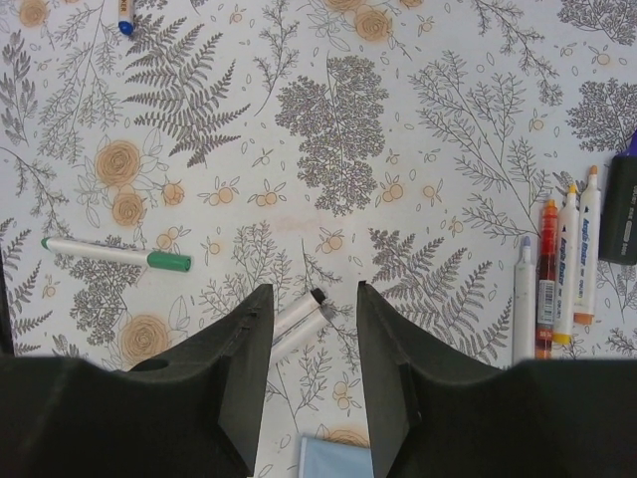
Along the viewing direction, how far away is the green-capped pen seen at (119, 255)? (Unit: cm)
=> Somewhere near 30.4 centimetres.
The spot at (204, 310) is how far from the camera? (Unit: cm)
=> Around 29.7 centimetres.
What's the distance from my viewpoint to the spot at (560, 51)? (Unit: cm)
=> Roughly 29.8 centimetres.
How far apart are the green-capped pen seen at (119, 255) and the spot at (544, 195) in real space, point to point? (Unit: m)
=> Estimated: 0.324 metres.
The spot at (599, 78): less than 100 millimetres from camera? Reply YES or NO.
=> NO
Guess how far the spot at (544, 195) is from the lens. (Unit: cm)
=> Roughly 28.3 centimetres.
